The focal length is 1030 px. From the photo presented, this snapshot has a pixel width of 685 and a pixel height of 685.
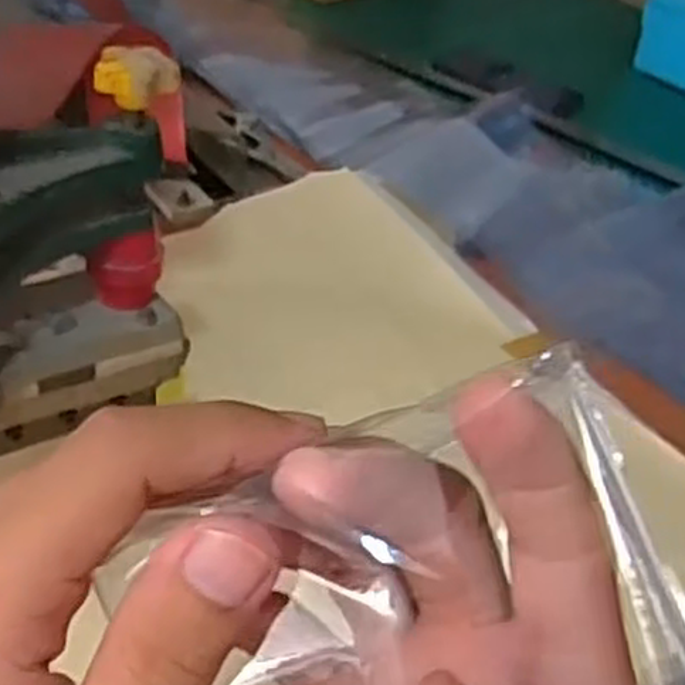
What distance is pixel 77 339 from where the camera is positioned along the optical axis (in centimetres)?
50.1

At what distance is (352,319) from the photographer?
78.6cm

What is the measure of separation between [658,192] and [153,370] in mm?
628

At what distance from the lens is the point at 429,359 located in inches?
30.29

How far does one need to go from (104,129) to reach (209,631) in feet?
1.114

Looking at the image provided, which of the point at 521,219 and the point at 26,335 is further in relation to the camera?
the point at 521,219

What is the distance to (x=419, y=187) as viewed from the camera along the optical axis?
0.895m

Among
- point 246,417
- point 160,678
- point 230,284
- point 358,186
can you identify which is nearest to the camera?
point 160,678

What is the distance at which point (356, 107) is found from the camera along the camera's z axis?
1.059 meters

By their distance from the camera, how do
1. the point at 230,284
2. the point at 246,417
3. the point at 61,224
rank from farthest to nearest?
the point at 230,284 → the point at 61,224 → the point at 246,417

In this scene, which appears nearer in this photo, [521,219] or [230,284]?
[230,284]

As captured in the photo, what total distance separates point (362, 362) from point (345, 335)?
0.084ft

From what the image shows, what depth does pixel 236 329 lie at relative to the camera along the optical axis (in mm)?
758

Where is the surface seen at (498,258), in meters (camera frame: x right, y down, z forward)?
(0.123, -0.066, 0.851)

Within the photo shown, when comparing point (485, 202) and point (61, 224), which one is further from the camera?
point (485, 202)

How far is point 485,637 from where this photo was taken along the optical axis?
20.8 centimetres

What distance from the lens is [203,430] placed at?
18.1 cm

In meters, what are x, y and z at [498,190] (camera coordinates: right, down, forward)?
(0.133, -0.130, 0.924)

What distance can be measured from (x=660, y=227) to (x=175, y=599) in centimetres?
83.6

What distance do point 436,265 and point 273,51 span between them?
0.583 m

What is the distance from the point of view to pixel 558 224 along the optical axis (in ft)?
2.935

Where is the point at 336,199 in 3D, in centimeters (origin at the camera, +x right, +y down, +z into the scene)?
(-0.6, -11.6, 85.0)

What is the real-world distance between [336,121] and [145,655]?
2.952ft
